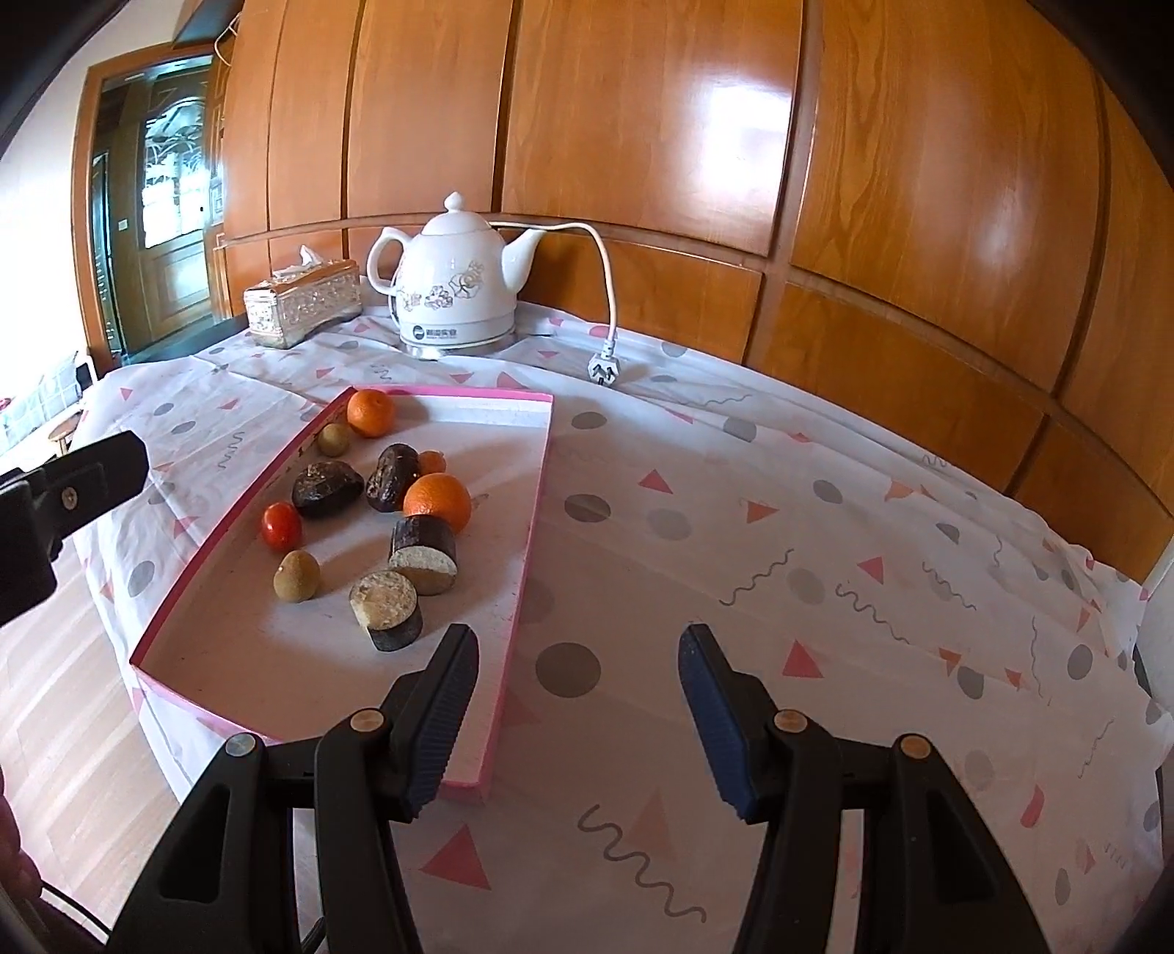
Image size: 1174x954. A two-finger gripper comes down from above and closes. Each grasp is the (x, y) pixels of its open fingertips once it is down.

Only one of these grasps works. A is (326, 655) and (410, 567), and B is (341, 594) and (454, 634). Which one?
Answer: B

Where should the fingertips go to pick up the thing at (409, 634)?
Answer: [[332, 616], [451, 627]]

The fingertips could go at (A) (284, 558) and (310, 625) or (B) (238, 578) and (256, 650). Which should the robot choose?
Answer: A

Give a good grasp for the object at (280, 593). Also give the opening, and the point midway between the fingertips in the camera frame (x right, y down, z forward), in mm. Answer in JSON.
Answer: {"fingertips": [[267, 598], [332, 569]], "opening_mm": 42, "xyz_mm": [-150, 39, 209]}

